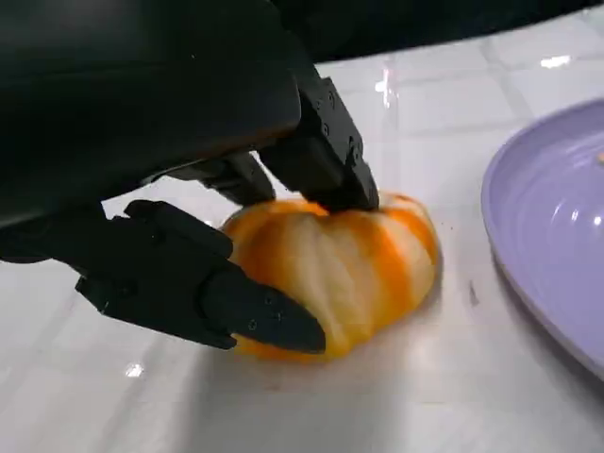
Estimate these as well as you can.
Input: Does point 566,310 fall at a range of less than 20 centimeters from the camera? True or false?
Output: True.
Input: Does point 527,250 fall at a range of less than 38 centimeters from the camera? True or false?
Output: True.
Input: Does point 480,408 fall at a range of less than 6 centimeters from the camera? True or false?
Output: False.
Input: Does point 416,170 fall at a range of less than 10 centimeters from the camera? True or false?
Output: False.
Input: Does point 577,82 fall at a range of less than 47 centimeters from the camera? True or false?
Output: True.
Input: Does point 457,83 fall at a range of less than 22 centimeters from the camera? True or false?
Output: False.
